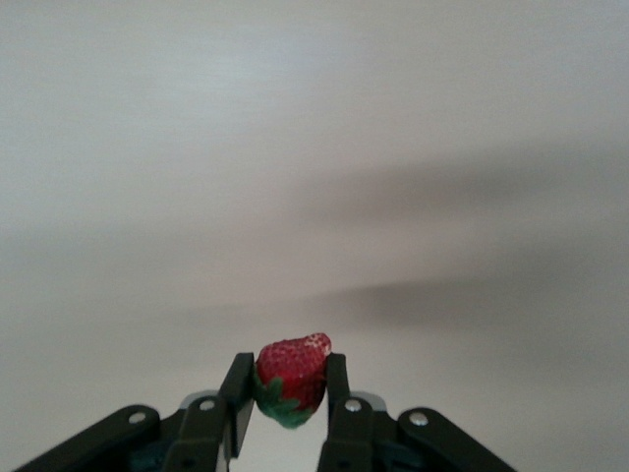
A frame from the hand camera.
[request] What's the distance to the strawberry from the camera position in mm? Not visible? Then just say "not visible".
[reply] 140 mm
